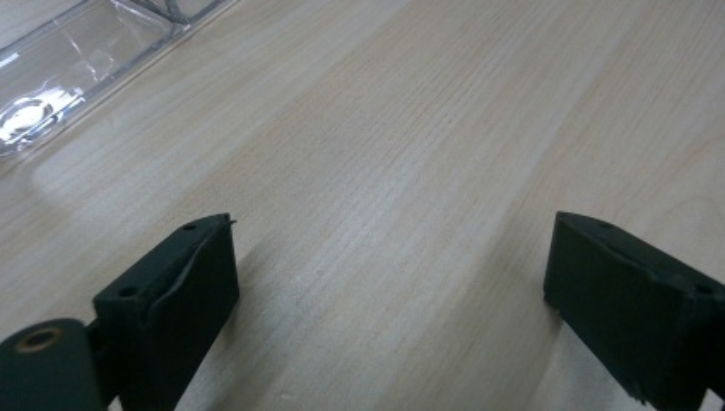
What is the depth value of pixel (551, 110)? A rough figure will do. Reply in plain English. Roughly 15cm from the viewpoint.
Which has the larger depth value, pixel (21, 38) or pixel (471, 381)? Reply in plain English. The farther one is pixel (21, 38).
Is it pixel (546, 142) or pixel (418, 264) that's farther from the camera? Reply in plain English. I'd go with pixel (546, 142).
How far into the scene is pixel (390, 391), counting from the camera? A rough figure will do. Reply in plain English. 10cm, roughly.
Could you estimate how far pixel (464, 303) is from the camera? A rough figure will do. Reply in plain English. About 11cm.
